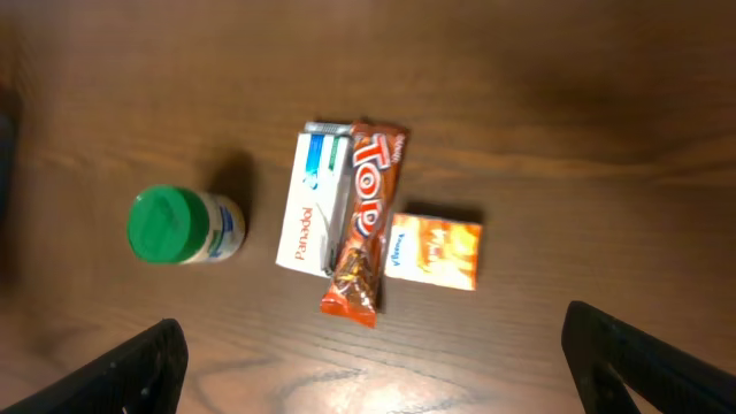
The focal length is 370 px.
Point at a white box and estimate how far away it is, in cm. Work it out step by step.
Location: (311, 204)
Edges: (305, 272), (332, 125)
Size in pixels = sqrt((332 - 305)^2 + (272 - 125)^2) = 149 px
True size ≈ 13.6 cm
Depth = focal length * true size / size in pixels = 370 * 13.6 / 149 = 33.8 cm
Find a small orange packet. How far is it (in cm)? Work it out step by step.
Location: (437, 250)
Edges: (389, 244), (477, 257)
Size in pixels = sqrt((477 - 389)^2 + (257 - 244)^2) = 89 px
True size ≈ 7.1 cm
Depth = focal length * true size / size in pixels = 370 * 7.1 / 89 = 29.5 cm
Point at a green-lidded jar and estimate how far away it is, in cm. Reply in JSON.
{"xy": [182, 225], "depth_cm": 30.5}
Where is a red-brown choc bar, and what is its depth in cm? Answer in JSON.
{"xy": [367, 219], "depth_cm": 32.1}
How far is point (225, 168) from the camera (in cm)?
39.5
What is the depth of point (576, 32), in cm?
31.8
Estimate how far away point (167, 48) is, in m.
0.435
